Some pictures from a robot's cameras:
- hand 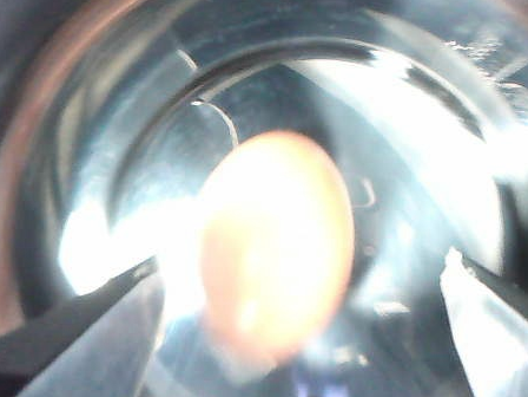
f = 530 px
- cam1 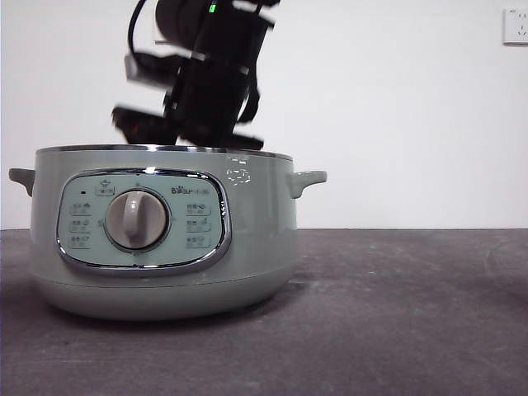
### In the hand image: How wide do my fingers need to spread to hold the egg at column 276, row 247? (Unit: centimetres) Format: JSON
{"answer_cm": 3.6}

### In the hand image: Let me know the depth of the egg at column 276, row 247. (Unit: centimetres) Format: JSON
{"answer_cm": 12.1}

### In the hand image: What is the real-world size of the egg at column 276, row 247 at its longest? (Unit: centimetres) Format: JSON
{"answer_cm": 5.4}

